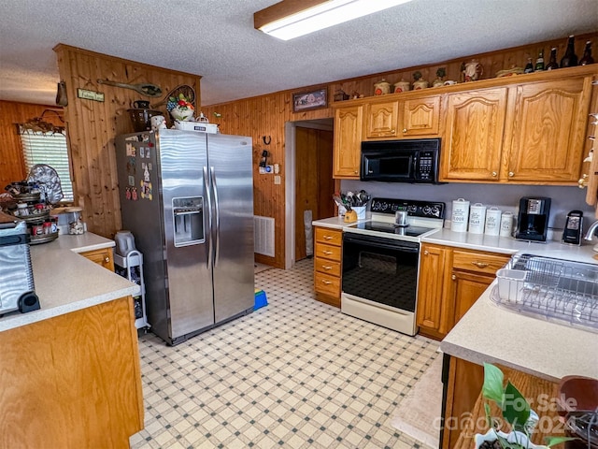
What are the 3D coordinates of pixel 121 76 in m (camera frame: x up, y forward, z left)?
(1.38, 3.09, 1.66)

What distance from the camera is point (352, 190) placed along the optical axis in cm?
391

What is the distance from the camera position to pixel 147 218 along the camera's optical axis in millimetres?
2768

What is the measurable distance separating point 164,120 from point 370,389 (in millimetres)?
2860

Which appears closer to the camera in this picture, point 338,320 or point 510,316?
point 510,316

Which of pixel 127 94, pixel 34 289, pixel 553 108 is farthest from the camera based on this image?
pixel 127 94

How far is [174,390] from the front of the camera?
7.35 feet

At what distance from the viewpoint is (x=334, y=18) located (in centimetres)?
199

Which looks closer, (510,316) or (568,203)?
(510,316)

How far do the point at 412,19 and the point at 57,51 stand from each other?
9.36 feet

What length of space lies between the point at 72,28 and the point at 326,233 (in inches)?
104

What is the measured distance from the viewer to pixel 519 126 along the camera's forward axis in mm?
2518

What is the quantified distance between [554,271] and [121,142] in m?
3.34

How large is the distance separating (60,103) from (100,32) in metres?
0.74

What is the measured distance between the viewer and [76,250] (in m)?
2.38

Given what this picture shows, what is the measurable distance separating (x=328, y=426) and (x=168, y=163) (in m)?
2.11

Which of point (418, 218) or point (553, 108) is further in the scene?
point (418, 218)

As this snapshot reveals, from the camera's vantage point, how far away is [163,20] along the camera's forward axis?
7.34ft

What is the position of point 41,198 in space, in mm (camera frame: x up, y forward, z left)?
(202, 2611, 2023)

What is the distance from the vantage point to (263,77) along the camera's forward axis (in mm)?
3631

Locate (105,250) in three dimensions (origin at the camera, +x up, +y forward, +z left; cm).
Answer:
(-20, 259, 151)

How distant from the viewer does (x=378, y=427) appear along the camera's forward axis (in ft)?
6.30

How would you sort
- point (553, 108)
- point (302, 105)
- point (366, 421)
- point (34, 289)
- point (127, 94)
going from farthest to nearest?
point (302, 105), point (127, 94), point (553, 108), point (366, 421), point (34, 289)
